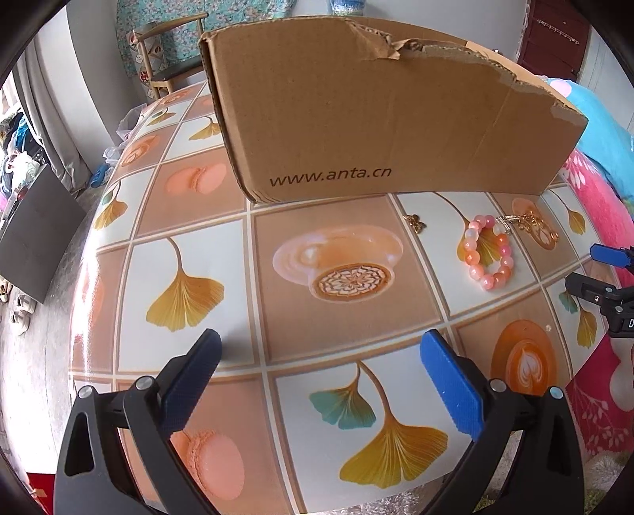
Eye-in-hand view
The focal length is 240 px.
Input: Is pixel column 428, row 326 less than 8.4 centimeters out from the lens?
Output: No
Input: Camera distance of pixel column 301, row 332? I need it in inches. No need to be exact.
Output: Around 5 inches
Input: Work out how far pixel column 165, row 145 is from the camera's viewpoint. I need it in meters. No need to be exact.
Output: Around 0.21 meters
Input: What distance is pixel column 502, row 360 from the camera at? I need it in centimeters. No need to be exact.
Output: Around 10 centimeters
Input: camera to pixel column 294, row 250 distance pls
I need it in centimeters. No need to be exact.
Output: Around 14 centimeters
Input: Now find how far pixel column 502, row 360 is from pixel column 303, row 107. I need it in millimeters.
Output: Around 173 millimeters
